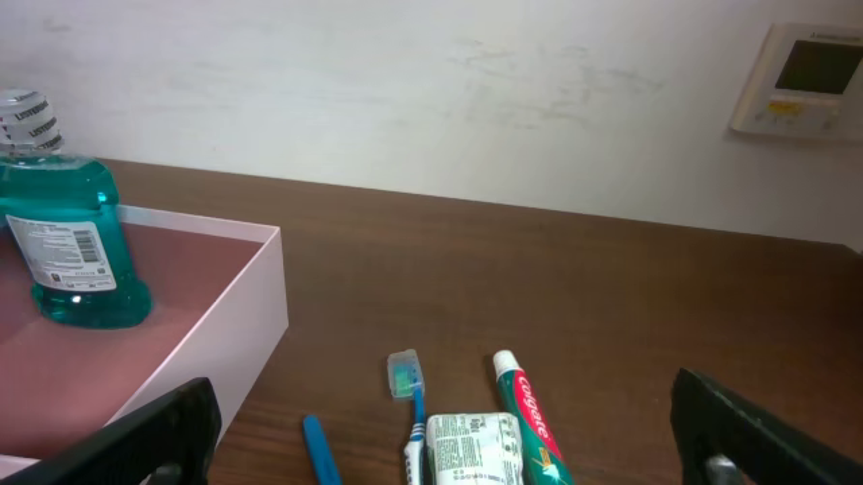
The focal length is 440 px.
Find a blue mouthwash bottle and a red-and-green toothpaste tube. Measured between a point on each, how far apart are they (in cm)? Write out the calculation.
Blue mouthwash bottle: at (58, 189), depth ≈ 27.6 cm
Red-and-green toothpaste tube: at (529, 415), depth ≈ 27.9 cm
Gap in the image plane ≈ 33.3 cm
Depth gap = 27.9 - 27.6 = 0.3 cm
Total distance = √(gap in the image plane² + depth gap²) = √(33.3² + 0.3²) = 33.3 cm
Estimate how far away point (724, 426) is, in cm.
7.6
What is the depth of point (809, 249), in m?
0.596
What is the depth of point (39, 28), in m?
0.554
